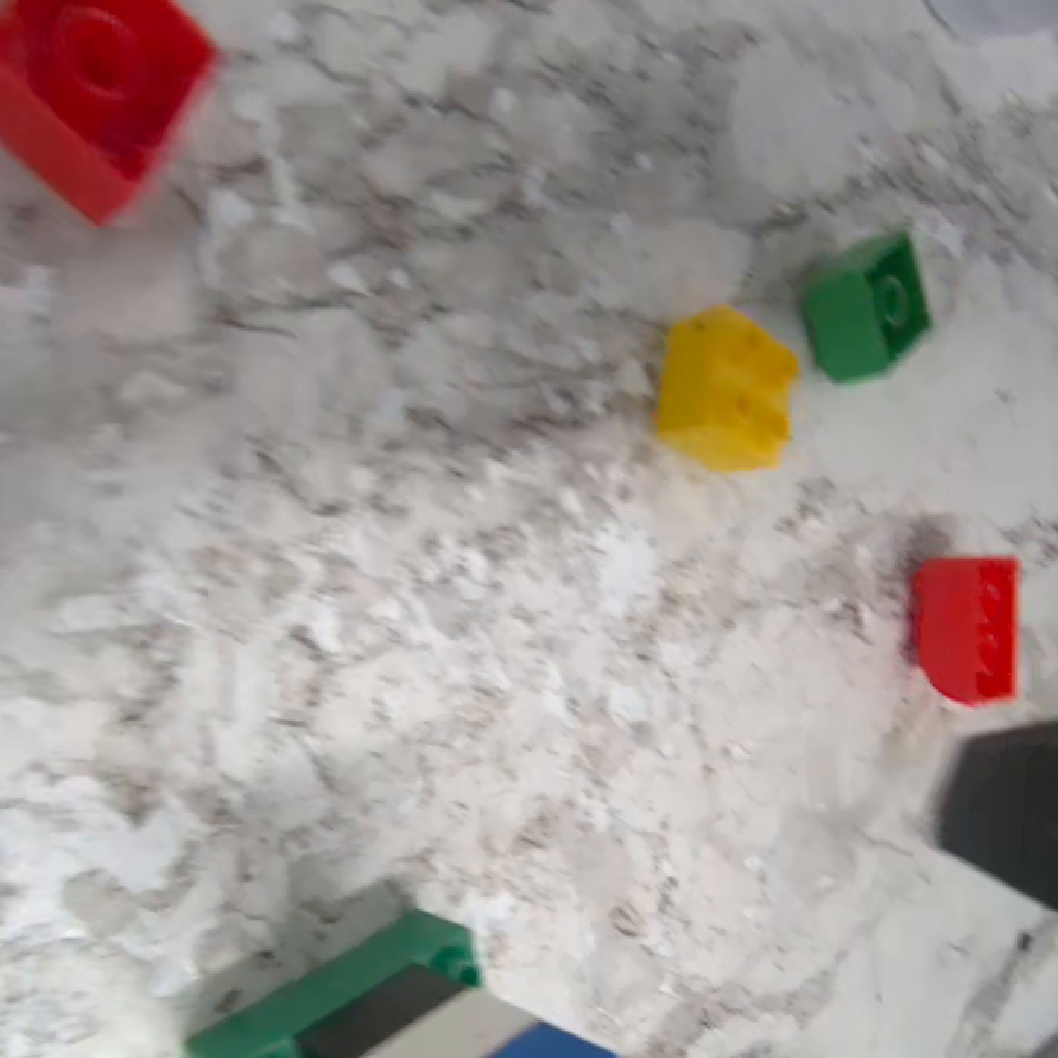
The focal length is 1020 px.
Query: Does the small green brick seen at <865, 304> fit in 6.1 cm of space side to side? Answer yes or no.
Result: Yes
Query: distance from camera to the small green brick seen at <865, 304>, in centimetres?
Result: 30.0 cm from the camera.
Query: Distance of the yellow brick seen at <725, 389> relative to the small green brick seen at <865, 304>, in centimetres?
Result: Best guess: 6.8 cm.
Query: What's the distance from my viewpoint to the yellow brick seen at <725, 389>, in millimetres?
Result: I'd estimate 268 mm.
